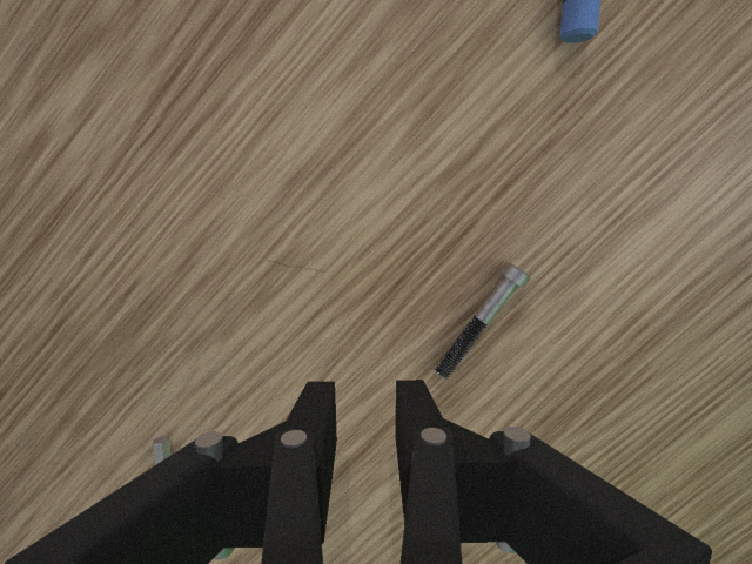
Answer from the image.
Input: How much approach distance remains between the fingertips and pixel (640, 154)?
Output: In the pointing direction, the distance still to close between the jaws and pixel (640, 154) is 4.3cm.
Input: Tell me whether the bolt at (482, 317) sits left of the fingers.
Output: No.
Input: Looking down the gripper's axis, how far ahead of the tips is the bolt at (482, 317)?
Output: The forward offset of the bolt at (482, 317) from the gripper's fingertips along the tool axis is 3.5cm.
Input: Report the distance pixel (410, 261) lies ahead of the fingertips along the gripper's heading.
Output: Counting only the direction the gripper points, pixel (410, 261) is ahead of the jaw tips by 4.2cm.
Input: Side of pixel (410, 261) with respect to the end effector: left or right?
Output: The side of the gripper that pixel (410, 261) is on is the right.
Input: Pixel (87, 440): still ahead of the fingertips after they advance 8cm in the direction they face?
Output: No.
